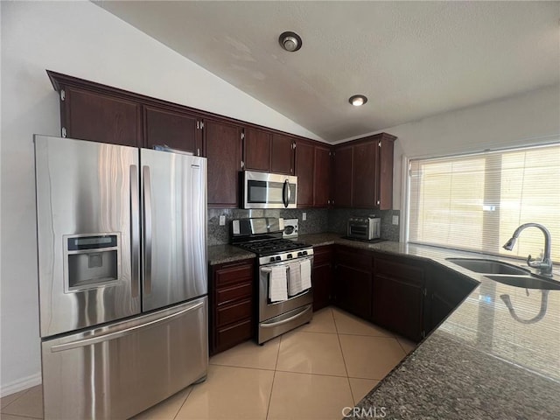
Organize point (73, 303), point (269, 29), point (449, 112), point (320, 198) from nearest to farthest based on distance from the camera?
1. point (73, 303)
2. point (269, 29)
3. point (449, 112)
4. point (320, 198)

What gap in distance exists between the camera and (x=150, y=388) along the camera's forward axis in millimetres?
1507

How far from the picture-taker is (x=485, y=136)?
7.53 ft

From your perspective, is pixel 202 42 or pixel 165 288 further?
pixel 202 42

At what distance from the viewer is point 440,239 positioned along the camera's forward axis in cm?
268

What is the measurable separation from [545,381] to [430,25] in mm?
2015

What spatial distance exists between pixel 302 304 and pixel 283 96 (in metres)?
2.48

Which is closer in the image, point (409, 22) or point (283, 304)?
point (409, 22)

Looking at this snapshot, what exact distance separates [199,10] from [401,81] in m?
1.88

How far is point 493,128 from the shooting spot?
2242 mm

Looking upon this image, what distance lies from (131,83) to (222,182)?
4.03 feet

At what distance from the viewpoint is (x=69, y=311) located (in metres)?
1.26

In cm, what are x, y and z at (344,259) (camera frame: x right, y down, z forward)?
(85, 65, 290)

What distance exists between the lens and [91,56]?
75.1 inches

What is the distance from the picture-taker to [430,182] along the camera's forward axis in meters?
2.74

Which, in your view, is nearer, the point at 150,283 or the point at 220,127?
the point at 150,283

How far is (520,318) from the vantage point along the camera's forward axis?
979 millimetres

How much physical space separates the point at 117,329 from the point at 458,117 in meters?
3.65

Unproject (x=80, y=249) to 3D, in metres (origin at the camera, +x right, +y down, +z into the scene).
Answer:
(-1.16, 0.23, 1.28)

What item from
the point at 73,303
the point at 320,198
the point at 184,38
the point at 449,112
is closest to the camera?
the point at 73,303

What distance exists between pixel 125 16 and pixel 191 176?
168cm

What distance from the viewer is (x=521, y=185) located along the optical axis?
2135 millimetres

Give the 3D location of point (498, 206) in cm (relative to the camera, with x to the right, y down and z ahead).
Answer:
(225, -4, 227)
